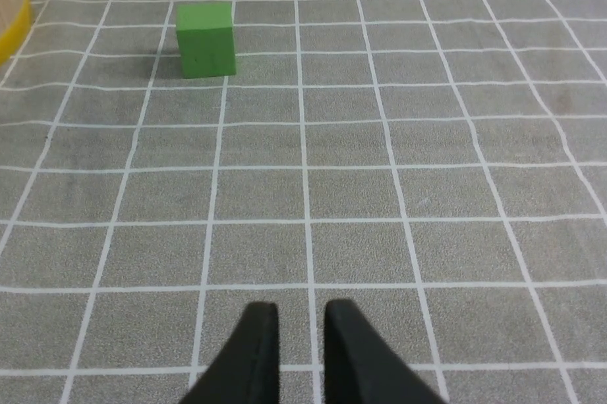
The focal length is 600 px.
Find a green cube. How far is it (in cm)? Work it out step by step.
Pixel: (206, 38)
Opposite edges: (203, 2), (207, 77)
Apparent size = sqrt((207 - 203)^2 + (77 - 2)^2) = 75 px
True size: about 4.8 cm
Depth = focal length * true size / apparent size = 600 * 4.8 / 75 = 38.4 cm
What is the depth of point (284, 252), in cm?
28.6
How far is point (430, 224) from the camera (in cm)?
29.7
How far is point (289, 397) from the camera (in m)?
0.233
